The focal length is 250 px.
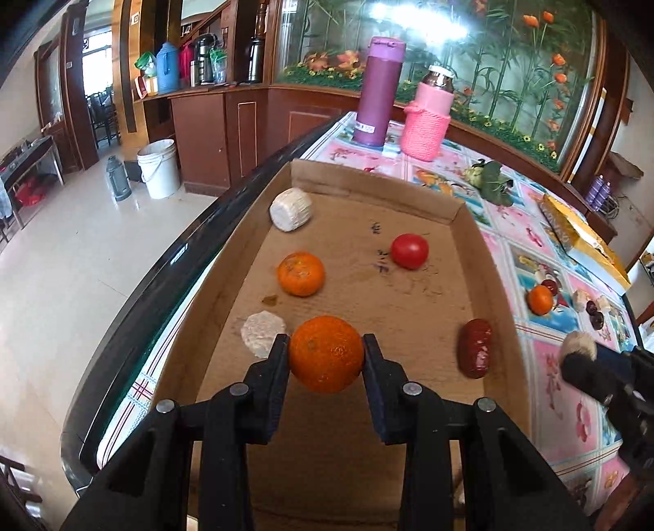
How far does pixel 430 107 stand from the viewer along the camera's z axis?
0.336m

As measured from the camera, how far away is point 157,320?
0.509 feet

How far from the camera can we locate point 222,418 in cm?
6.2

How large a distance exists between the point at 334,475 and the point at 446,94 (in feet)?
1.677

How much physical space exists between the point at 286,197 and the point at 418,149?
0.325m

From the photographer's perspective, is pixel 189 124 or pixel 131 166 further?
pixel 131 166

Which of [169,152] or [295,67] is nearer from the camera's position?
[295,67]

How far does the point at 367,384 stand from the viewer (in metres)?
0.096

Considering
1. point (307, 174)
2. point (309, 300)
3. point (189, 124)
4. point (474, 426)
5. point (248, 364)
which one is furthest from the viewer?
point (189, 124)

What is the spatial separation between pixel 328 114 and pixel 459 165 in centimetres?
96.6

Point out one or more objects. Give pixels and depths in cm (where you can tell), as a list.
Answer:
- dark red date [475, 353]: 14.4 cm
- purple flask [379, 90]: 34.4 cm
- pink-sleeved jar [427, 119]: 35.0 cm
- red tomato [410, 251]: 19.8 cm
- shallow cardboard box [482, 262]: 20.0 cm
- yellow box [581, 241]

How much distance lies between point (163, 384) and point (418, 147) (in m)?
0.486

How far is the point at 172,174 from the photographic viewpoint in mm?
1438

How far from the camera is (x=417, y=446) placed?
0.053m

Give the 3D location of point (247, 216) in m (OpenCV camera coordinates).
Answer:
(-0.061, -0.046, 0.187)

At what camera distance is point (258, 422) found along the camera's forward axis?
67 mm

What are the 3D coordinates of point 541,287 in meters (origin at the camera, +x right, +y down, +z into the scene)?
(0.234, 0.014, 0.198)

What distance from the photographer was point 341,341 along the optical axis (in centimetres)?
10.5
